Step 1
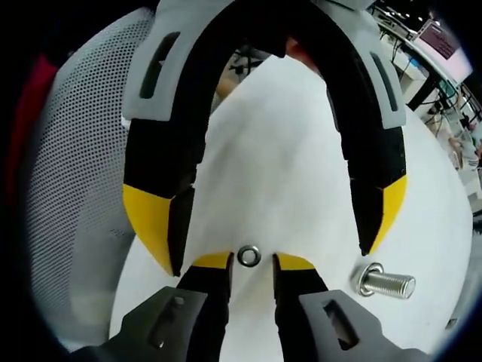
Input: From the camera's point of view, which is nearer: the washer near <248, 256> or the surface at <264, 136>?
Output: The washer near <248, 256>
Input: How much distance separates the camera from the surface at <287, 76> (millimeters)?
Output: 197mm
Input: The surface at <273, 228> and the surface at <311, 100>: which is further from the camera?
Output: The surface at <311, 100>
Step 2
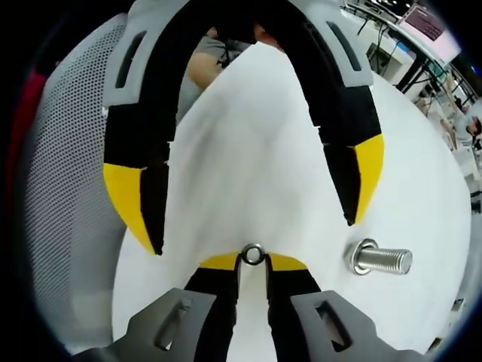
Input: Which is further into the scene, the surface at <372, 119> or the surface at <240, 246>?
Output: The surface at <240, 246>
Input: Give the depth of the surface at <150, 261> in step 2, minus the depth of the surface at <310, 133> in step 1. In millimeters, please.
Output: -42mm
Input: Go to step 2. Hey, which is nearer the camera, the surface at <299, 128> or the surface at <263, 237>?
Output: The surface at <263, 237>
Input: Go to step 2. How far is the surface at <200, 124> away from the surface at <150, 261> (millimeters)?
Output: 150mm
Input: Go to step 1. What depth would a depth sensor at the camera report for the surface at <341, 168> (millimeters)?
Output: 147mm
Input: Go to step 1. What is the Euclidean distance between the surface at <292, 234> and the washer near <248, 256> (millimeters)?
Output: 42mm
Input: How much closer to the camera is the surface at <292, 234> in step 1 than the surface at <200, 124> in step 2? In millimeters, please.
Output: 31mm
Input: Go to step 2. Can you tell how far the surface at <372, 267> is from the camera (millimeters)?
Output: 84mm
